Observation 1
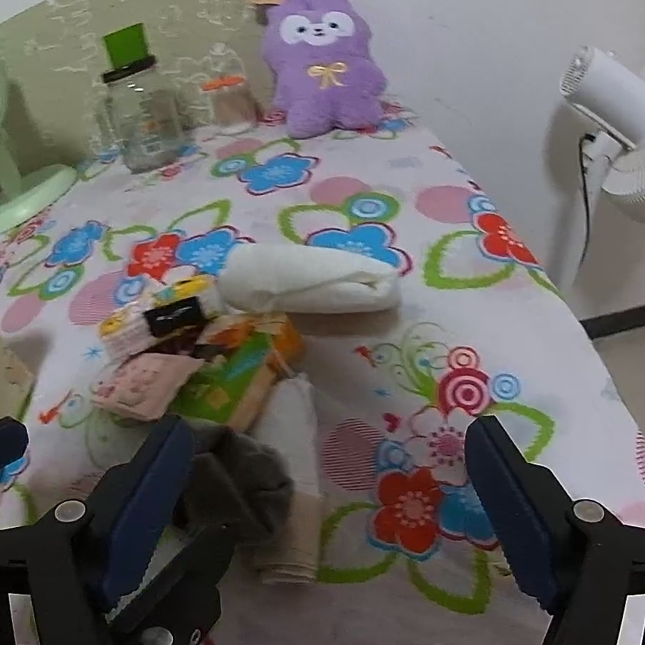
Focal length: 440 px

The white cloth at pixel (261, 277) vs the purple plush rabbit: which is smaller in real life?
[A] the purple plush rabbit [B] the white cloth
[B] the white cloth
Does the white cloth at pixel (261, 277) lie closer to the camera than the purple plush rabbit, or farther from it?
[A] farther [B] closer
[B] closer
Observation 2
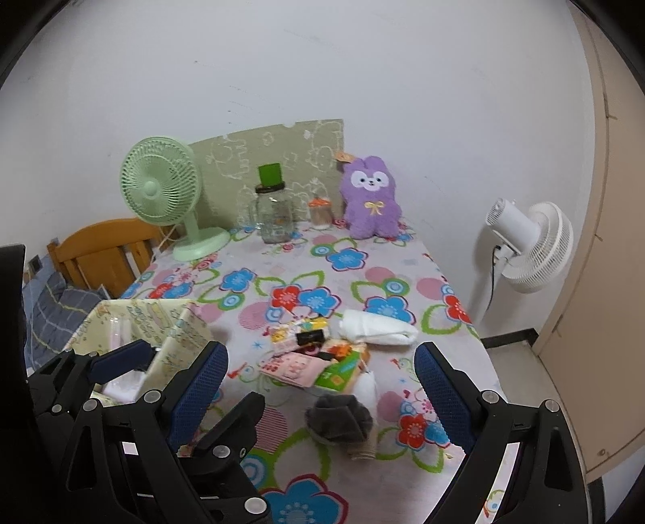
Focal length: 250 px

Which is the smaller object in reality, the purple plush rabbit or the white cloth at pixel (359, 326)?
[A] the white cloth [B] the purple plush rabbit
[A] the white cloth
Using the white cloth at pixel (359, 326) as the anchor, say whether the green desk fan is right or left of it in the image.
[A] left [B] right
[A] left
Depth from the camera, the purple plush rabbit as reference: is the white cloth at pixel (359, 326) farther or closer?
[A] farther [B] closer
[B] closer
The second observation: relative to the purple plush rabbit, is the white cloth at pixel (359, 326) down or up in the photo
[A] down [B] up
[A] down
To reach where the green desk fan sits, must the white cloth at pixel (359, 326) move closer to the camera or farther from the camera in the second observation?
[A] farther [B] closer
[A] farther
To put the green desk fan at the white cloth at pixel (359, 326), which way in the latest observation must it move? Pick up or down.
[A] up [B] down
[B] down
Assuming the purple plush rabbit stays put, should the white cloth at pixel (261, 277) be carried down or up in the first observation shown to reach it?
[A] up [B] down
[A] up
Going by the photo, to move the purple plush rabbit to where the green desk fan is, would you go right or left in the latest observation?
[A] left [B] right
[A] left
